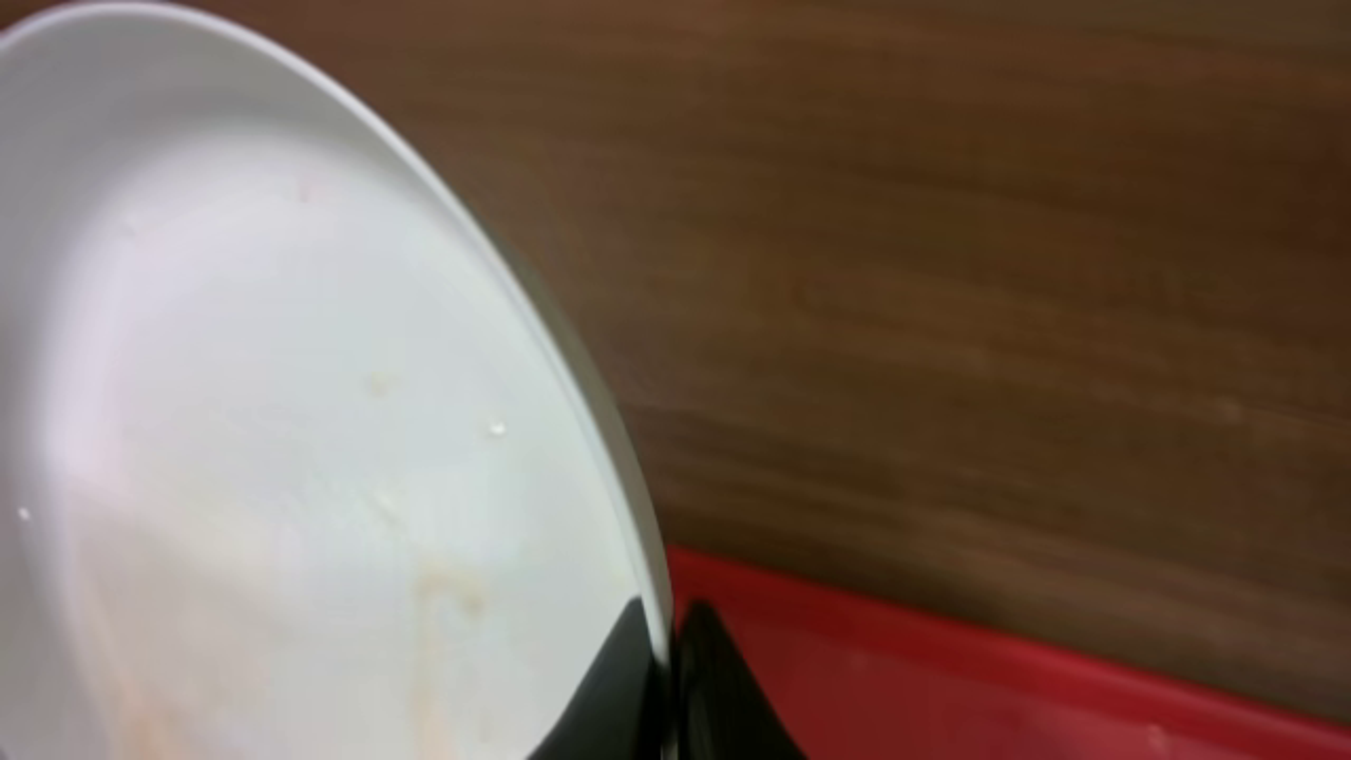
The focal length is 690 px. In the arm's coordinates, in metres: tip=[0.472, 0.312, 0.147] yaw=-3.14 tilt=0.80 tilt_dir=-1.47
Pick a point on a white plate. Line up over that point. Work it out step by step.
White plate: at (330, 518)
Going straight down, the gripper lands at: (715, 635)
Error right in the image ≈ -0.073 m
Error up in the image ≈ 0.020 m
Image right, in the arm's axes = (cos(yaw), sin(yaw)) = (cos(-3.14), sin(-3.14)) = (-1.000, -0.002)
Image up, in the arm's axes = (-sin(yaw), cos(yaw)) = (0.002, -1.000)
Move = error right * image right + error up * image up = -0.073 * (-1.000, -0.002) + 0.020 * (0.002, -1.000) = (0.073, -0.020) m
Target = tip + move = (0.472, 0.312) + (0.073, -0.020) = (0.545, 0.292) m
Distance to move = sqrt(0.073^2 + (-0.020)^2) = 0.076 m
Lined up before moving (within 0.02 m)? 0.076 >= 0.02, so no
